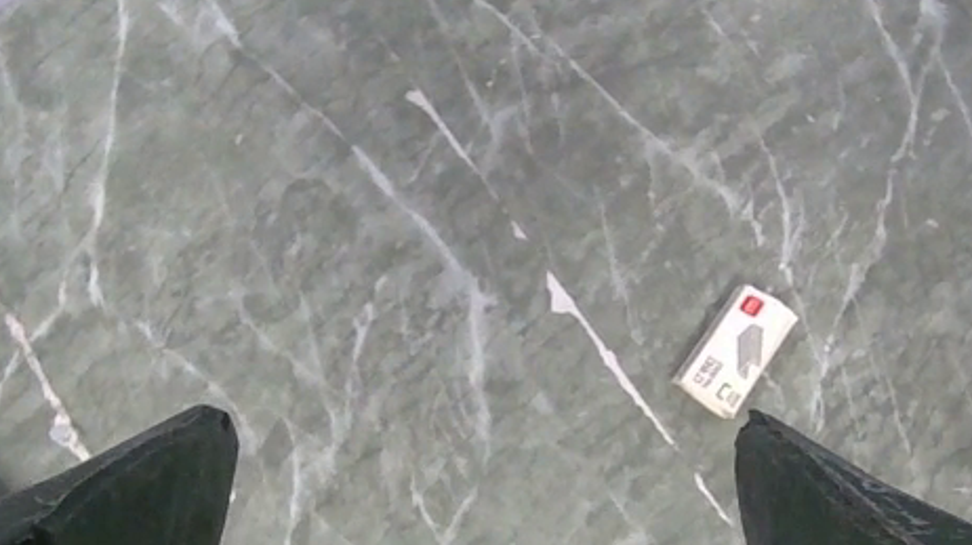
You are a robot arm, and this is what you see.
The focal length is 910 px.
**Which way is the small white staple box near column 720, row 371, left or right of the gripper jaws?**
Right, as far as I can tell.

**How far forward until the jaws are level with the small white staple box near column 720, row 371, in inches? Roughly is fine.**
Something like 6 in.

